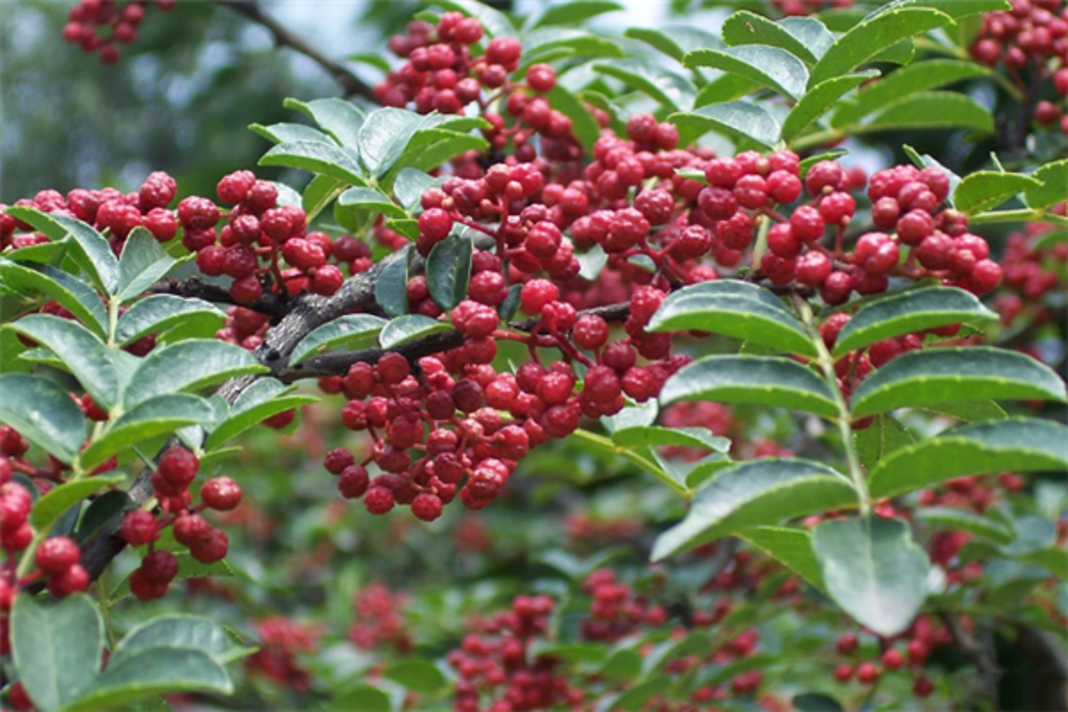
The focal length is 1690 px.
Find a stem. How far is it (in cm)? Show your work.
Pixel: (841, 403)
Endpoints: (803, 299), (869, 513)
Apparent span = √((869 − 803)² + (513 − 299)²) = 224 px
True span ≈ 3.7 cm
Depth = focal length × true span / apparent span = 1690 × 3.7 / 224 = 27.9 cm
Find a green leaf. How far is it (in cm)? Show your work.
Pixel: (956, 380)
Endpoints: (857, 387), (1054, 372)
Apparent span = √((1054 − 857)² + (387 − 372)²) = 198 px
True span ≈ 3.1 cm
Depth = focal length × true span / apparent span = 1690 × 3.1 / 198 = 26.5 cm
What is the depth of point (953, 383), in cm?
26.5
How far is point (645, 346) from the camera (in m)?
0.310
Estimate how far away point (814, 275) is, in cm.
28.7
